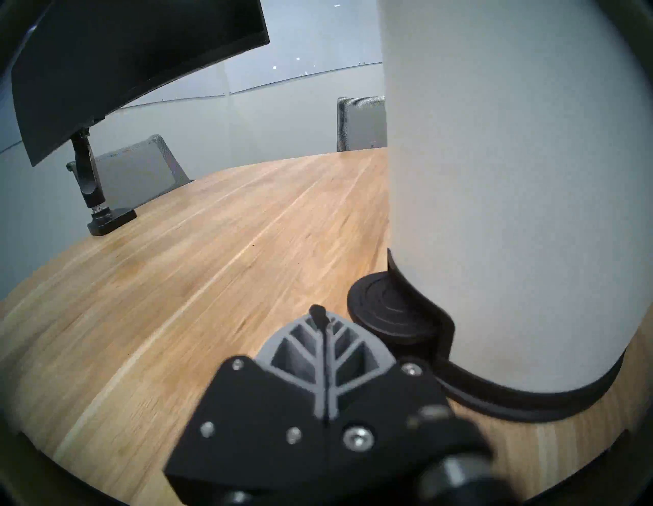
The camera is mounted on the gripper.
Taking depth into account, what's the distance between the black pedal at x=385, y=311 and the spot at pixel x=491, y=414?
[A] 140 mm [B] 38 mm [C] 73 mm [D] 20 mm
C
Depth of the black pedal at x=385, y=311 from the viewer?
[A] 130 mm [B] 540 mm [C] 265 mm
A
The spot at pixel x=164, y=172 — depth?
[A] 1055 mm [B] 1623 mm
A
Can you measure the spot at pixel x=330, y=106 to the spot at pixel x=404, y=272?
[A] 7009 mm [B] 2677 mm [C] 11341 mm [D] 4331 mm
B
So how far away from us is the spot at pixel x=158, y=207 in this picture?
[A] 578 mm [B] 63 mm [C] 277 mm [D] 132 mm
A
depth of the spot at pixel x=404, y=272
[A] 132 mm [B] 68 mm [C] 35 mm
A
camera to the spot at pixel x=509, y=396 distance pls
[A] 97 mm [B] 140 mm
A
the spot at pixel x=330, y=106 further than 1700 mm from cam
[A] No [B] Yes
B
